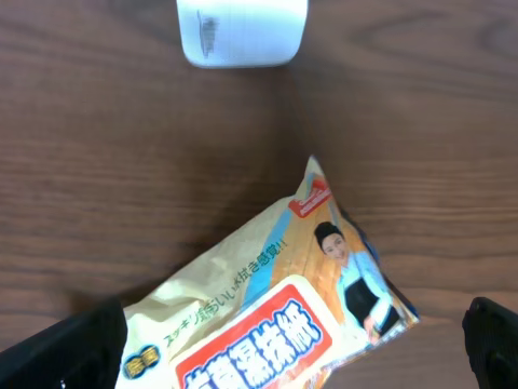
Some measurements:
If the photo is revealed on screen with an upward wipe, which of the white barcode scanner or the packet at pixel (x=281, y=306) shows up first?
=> the packet
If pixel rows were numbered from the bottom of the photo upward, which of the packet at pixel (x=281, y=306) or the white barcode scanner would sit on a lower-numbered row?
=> the packet
